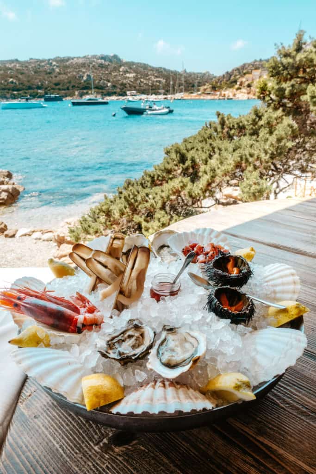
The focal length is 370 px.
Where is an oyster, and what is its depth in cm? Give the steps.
Location: (176, 352)
Edge pixels: (149, 369), (203, 334)
Span in the image = sqrt((203 - 149)^2 + (369 - 334)^2) = 64 px
Actual span: about 9.3 cm
Distance = focal length * actual span / span in the image = 370 * 9.3 / 64 = 53.8 cm
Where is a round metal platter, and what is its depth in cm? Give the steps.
Location: (170, 418)
Edge pixels: (62, 407), (280, 378)
Span in the image = sqrt((280 - 62)^2 + (407 - 378)^2) = 220 px
Actual span: about 28.0 cm
Distance = focal length * actual span / span in the image = 370 * 28.0 / 220 = 47.1 cm
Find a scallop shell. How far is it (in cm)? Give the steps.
Location: (162, 399)
Edge pixels: (111, 408), (206, 397)
Span in the image = sqrt((206 - 111)^2 + (408 - 397)^2) = 96 px
Actual span: about 12.0 cm
Distance = focal length * actual span / span in the image = 370 * 12.0 / 96 = 46.2 cm
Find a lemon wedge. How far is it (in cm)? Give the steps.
Location: (230, 387)
Edge pixels: (200, 389), (250, 389)
Span in the image = 250 - 200 = 50 px
Actual span: about 6.6 cm
Distance = focal length * actual span / span in the image = 370 * 6.6 / 50 = 48.8 cm
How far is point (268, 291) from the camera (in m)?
0.724
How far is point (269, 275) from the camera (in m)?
0.759
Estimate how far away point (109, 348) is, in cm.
55.3
